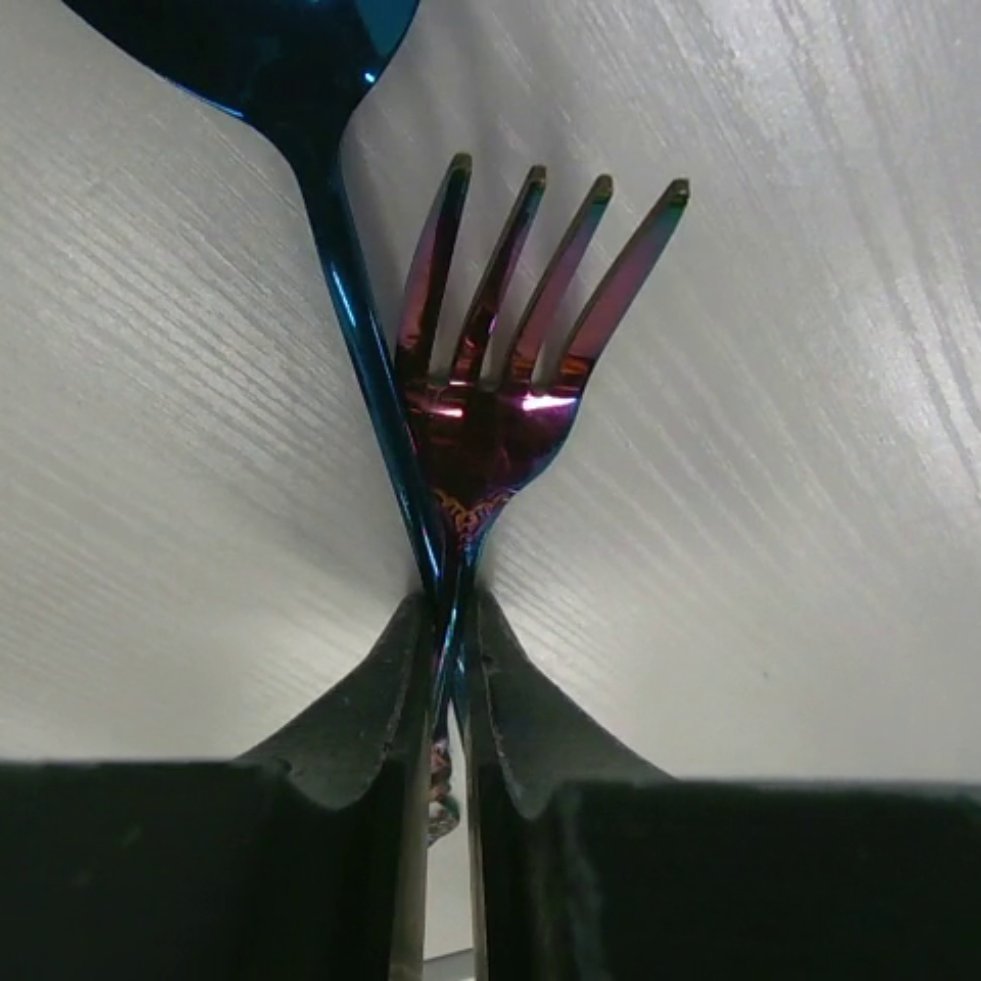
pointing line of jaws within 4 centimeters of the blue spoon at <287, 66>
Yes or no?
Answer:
No
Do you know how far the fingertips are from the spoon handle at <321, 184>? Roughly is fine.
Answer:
8 centimeters
